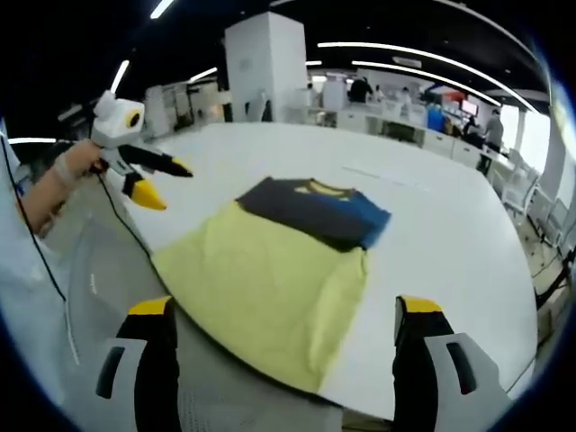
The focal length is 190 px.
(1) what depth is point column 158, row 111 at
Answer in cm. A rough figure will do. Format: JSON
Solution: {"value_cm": 431}
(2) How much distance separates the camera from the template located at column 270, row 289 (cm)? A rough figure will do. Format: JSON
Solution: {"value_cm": 27}
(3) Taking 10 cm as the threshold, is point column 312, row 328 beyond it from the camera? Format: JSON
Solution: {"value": true}
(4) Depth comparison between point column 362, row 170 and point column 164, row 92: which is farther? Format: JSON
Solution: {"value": "point column 164, row 92"}
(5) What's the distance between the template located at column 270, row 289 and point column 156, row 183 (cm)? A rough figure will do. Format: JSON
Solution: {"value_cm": 66}
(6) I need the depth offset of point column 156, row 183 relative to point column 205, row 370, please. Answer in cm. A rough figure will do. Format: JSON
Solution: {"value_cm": 47}
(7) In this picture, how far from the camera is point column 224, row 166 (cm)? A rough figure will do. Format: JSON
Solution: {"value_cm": 68}
